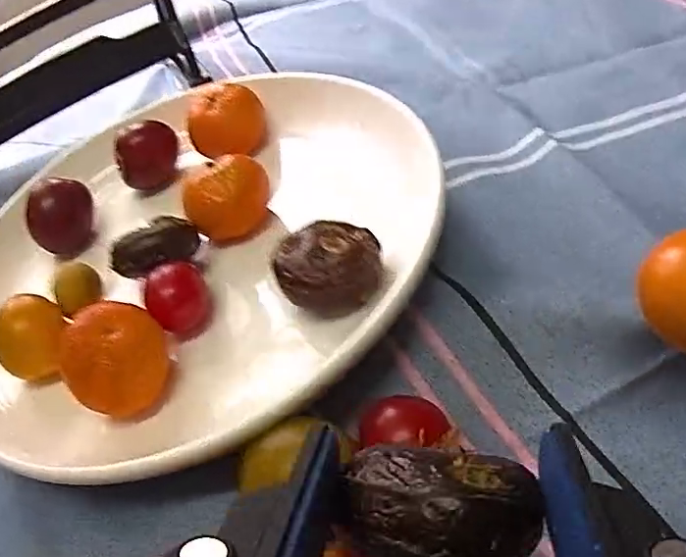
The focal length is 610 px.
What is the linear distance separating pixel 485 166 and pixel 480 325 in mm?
108

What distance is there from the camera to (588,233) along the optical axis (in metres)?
0.25

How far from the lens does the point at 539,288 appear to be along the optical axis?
228mm

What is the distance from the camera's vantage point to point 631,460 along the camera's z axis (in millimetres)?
175

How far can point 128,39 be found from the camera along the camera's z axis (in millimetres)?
419

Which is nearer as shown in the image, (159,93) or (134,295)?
(134,295)

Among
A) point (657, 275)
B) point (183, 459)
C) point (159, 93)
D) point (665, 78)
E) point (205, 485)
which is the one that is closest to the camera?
point (657, 275)

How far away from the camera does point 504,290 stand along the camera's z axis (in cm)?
23.1

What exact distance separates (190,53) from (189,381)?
262mm

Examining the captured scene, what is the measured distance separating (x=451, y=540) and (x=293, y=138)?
0.28m

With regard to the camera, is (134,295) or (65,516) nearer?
(65,516)

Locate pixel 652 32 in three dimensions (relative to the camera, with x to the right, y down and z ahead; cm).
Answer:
(22.1, -18.5, 37.4)

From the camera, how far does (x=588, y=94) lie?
33.3cm

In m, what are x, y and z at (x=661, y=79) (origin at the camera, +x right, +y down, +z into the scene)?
(0.200, -0.130, 0.332)

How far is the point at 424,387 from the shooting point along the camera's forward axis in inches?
8.41

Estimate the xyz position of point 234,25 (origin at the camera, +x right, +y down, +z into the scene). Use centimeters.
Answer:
(-10.7, -23.4, 52.1)

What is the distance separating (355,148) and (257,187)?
0.06 metres

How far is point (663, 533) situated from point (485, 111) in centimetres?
29.1

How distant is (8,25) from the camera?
0.36 m

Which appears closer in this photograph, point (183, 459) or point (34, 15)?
point (183, 459)

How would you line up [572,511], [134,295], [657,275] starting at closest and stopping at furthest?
[572,511]
[657,275]
[134,295]

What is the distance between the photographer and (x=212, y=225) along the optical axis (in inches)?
10.72
